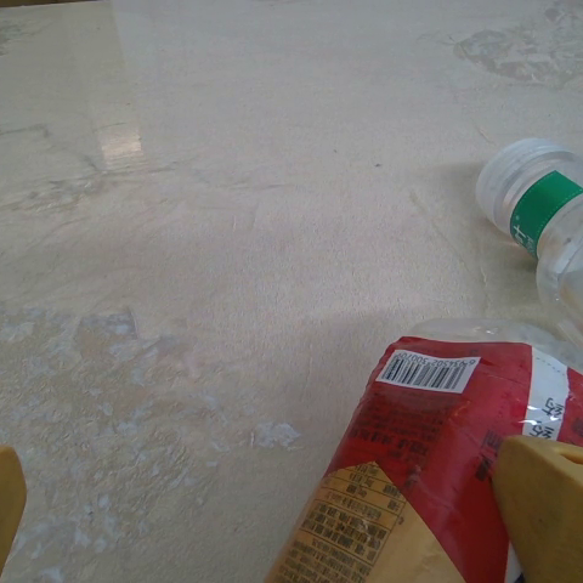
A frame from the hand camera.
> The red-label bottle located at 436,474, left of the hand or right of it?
right
